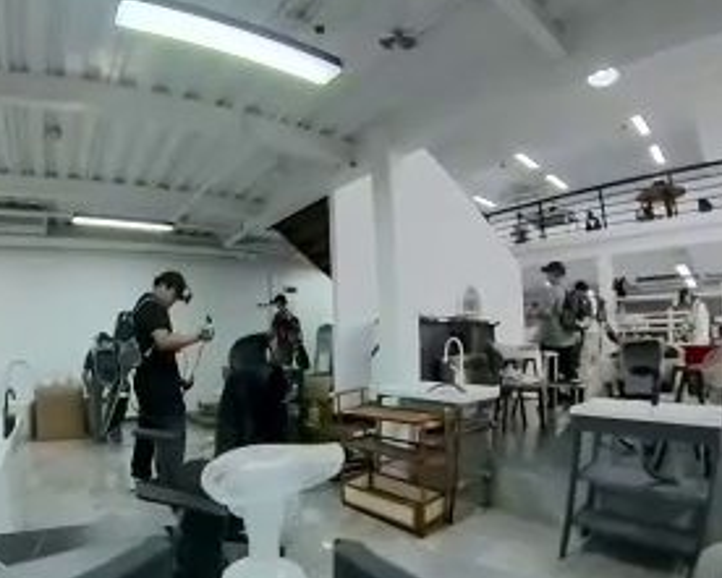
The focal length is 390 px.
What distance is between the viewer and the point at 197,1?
180.7 centimetres

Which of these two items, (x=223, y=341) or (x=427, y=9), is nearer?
(x=427, y=9)

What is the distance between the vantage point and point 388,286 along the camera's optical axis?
3.176m

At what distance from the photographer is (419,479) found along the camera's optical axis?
2.417 meters

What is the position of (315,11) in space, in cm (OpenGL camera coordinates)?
(-17.5, 157.1, -206.5)

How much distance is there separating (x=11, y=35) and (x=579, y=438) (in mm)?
3713

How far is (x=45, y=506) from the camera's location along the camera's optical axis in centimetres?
183.9

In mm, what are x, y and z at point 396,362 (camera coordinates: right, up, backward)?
(274, -540, -2987)

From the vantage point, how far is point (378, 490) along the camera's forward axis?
2.393 meters

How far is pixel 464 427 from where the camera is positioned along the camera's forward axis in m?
2.509

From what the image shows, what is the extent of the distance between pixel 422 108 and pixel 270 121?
117.2 cm

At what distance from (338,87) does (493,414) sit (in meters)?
2.517

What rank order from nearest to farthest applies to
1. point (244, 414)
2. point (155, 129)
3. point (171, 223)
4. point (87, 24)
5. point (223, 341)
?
point (244, 414)
point (87, 24)
point (155, 129)
point (171, 223)
point (223, 341)

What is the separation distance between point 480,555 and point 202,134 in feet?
11.829

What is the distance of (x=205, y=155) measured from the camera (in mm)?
3535

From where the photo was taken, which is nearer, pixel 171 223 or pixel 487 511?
pixel 487 511

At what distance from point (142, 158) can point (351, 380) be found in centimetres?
295.8

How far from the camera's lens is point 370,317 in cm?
399.0

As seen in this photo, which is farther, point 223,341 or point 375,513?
point 223,341

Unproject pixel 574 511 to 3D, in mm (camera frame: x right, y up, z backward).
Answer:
(1253, -1163, -1983)

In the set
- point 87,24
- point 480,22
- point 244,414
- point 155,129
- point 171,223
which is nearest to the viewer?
point 244,414

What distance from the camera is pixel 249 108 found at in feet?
9.571

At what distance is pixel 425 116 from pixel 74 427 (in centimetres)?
485.5
